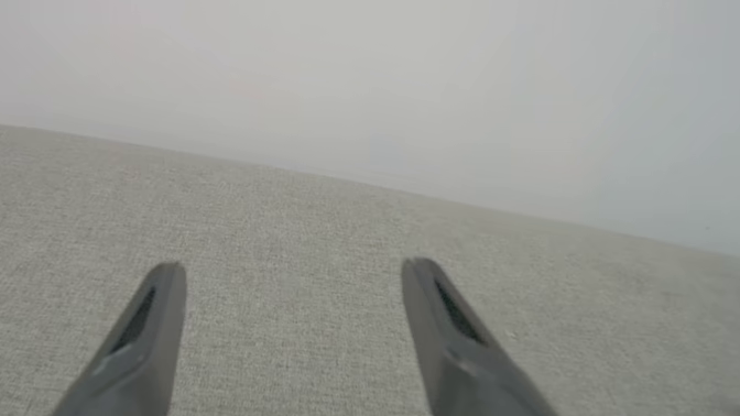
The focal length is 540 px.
- how far away is point [256, 343] from the camera in this shot
[m] Return JSON.
- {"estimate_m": 0.238}
- Is it point [307, 373] or point [720, 15] that's closer to the camera? Return JSON.
- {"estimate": "point [307, 373]"}
- Work out how far point [663, 67] is from the camera's viewpoint. [m] Return JSON.
- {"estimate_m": 0.599}
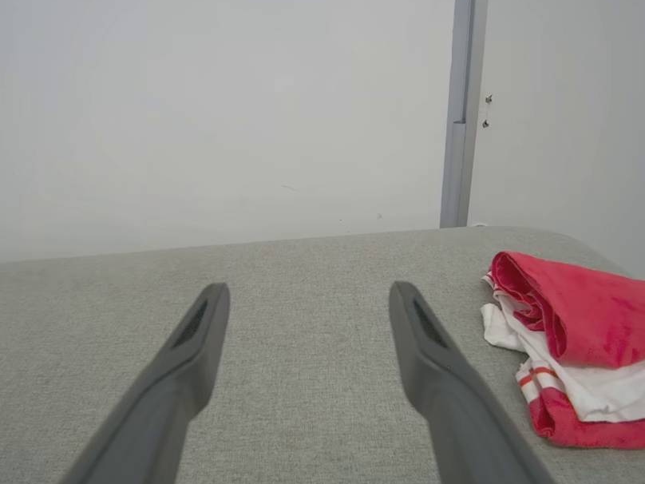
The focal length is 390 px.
- how far away is point [436, 247] from the camera in this shot
[m] Return JSON.
- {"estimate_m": 0.440}
- Is it point [411, 345] or point [172, 107] that's closer to the camera? Return JSON.
- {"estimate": "point [411, 345]"}
- Work out how far point [512, 144] is from the camera's viewpoint. [m] Return JSON.
- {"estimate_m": 0.696}
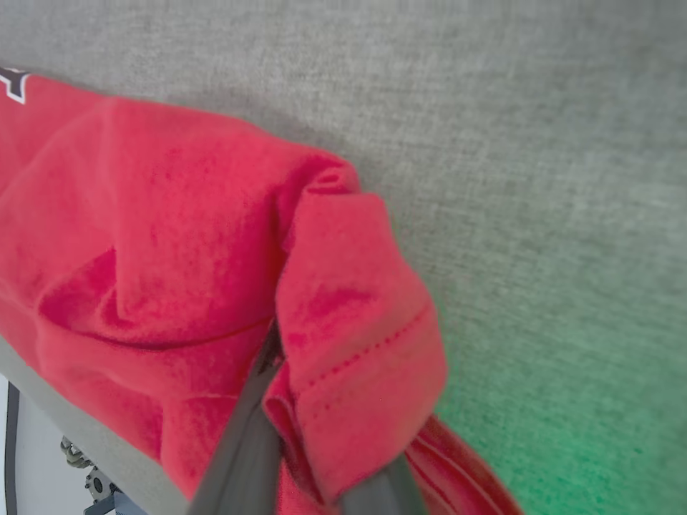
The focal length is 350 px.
- how far away is point [346, 157] from the camera in this shot
[m] Return JSON.
- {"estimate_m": 0.096}
- Work out how far point [545, 81] is from the camera's viewpoint. [m] Return JSON.
- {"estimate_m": 0.079}
